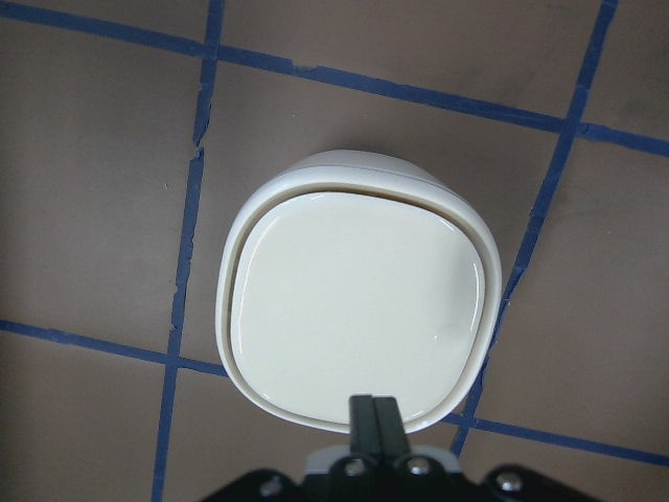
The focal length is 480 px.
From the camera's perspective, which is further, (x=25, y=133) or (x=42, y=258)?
(x=42, y=258)

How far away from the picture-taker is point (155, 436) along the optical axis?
1.361 ft

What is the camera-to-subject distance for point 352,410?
146mm

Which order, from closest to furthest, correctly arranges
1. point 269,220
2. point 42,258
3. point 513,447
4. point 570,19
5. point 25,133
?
point 269,220 → point 570,19 → point 25,133 → point 42,258 → point 513,447

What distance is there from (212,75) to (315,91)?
0.227 feet

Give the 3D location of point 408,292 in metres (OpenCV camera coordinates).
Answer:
(0.030, 0.020, 0.216)

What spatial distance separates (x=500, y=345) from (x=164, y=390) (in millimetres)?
274

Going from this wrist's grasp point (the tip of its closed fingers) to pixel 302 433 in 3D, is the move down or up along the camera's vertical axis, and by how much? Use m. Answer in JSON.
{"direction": "down", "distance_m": 0.096}

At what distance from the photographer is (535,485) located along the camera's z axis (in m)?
0.10

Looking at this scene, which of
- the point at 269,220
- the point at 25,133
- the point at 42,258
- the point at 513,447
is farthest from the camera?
the point at 513,447

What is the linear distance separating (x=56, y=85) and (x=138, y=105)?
0.06m

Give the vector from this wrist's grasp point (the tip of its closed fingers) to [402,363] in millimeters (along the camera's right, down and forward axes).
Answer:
(19, -6, 68)

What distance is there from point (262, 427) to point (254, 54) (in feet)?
0.96

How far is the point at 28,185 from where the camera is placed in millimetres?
352

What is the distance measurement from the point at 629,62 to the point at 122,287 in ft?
1.28

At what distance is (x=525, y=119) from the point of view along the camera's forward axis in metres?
0.32

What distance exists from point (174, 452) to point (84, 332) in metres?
0.13

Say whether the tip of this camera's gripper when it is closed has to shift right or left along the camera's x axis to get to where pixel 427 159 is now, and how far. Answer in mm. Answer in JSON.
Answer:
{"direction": "right", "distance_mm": 49}

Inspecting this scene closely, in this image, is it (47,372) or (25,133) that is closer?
(25,133)

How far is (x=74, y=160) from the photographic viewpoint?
0.34m

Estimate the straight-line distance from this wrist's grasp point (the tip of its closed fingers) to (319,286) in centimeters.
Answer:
7.4

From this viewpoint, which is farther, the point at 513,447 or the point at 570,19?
the point at 513,447

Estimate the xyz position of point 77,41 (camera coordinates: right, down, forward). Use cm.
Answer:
(-17.5, -13.7, 32.0)

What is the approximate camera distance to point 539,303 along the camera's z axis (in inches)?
14.21

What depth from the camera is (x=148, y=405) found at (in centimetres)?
40.5

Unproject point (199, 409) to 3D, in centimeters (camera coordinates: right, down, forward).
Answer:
(-11.8, 13.5, 40.4)

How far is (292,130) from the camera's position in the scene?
13.04 inches
